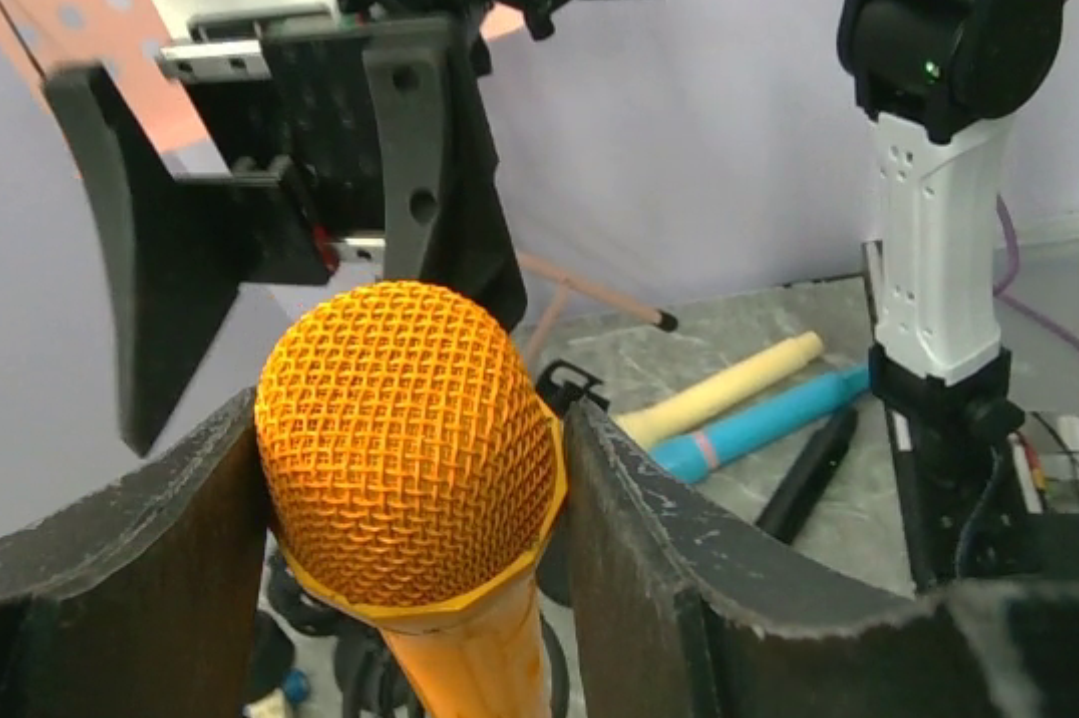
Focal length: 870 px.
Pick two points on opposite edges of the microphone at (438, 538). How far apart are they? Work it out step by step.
Real size ≈ 4.0 cm
Opposite edges: (289, 563), (554, 519)
Apparent size = √((554 − 289)² + (563 − 519)²) = 269 px
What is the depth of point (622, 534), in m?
0.089
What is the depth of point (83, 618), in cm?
6.6
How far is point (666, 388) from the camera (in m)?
0.872
